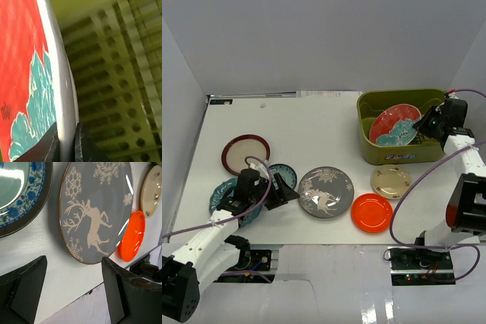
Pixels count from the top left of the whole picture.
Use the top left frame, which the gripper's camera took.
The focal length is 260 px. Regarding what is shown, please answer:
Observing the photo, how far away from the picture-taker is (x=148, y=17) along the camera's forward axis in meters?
0.28

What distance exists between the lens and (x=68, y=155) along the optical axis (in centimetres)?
11.2

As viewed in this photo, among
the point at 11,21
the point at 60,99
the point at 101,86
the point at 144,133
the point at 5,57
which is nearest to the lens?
the point at 60,99

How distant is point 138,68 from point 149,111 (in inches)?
1.83

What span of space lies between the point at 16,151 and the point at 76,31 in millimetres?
155

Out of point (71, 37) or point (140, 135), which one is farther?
point (71, 37)

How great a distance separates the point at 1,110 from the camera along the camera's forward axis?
26.9 cm

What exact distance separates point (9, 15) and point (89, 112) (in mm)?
144

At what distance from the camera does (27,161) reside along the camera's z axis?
0.287ft

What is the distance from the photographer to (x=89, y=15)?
310 mm

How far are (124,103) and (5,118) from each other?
4.99 inches

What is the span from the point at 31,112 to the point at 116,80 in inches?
4.71

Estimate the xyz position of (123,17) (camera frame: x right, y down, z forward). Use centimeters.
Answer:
(4.7, -6.8, 29.2)

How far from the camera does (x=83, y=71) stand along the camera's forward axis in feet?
1.02

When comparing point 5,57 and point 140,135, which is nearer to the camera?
point 5,57

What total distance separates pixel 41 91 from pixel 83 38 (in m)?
0.15

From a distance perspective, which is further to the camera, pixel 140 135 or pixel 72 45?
pixel 72 45

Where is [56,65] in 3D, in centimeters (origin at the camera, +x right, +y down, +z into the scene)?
(-1.1, -0.7, 11.8)

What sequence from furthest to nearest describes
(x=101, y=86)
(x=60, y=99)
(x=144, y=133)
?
(x=101, y=86)
(x=144, y=133)
(x=60, y=99)

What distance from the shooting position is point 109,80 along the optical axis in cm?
29.7

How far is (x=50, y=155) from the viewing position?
0.309 ft

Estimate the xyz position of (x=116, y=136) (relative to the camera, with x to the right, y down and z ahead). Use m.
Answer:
(0.039, 0.062, 0.291)

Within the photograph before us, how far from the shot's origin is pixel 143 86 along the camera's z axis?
280 mm
